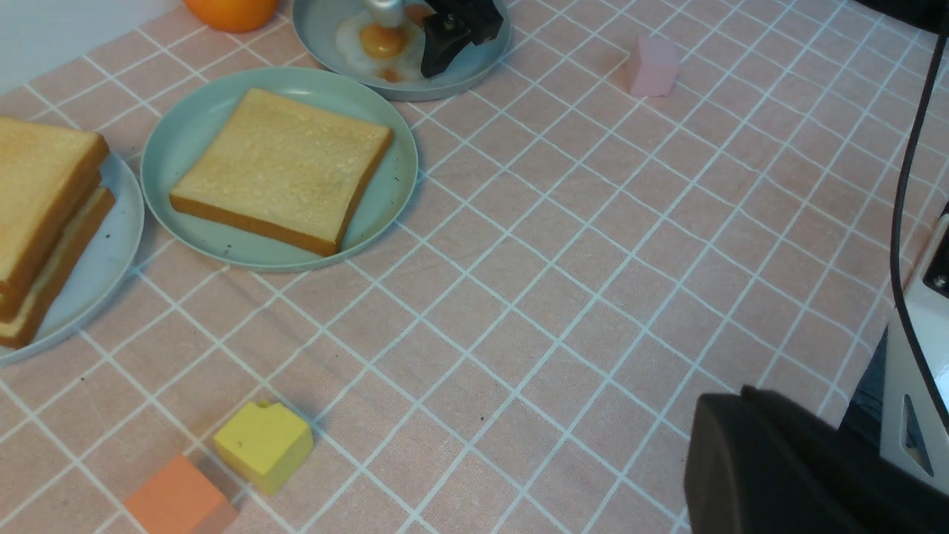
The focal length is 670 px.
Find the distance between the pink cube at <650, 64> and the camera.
55.9 centimetres
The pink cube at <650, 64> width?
4.3 centimetres
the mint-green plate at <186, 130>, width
19.0 centimetres
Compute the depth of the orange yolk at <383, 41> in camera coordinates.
56.5 centimetres
